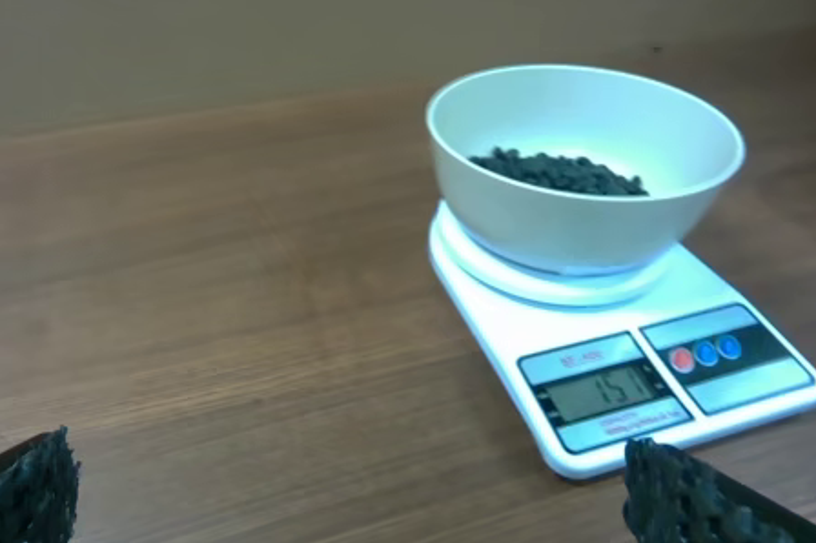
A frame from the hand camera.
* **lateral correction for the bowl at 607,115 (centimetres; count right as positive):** 16.0
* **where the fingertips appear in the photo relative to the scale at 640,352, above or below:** below
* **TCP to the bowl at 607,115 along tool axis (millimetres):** 322
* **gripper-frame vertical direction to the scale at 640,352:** down
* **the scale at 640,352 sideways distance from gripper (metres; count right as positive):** 0.141
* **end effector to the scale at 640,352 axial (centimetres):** 18.0
